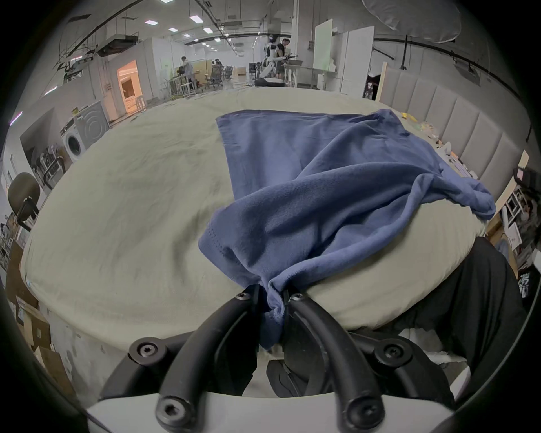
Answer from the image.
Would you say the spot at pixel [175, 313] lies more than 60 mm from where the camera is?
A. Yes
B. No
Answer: A. Yes
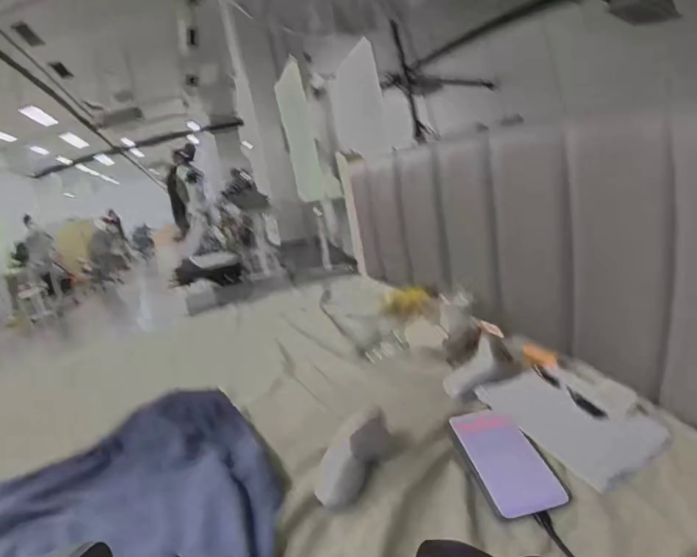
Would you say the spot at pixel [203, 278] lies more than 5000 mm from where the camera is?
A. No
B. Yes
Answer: A. No
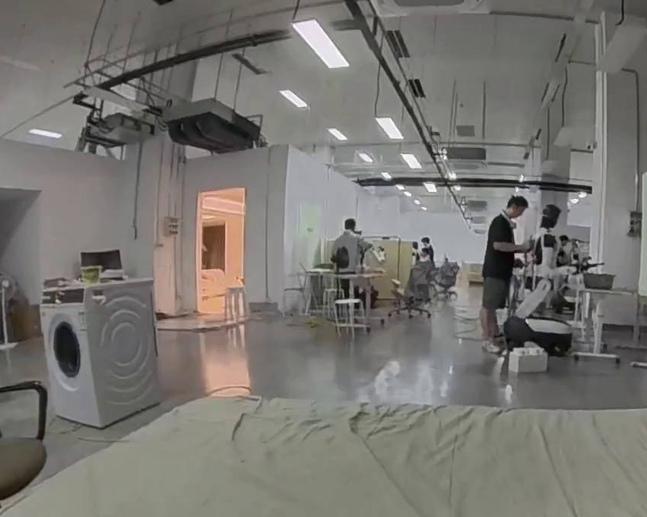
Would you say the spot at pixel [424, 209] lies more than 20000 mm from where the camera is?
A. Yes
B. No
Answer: B. No
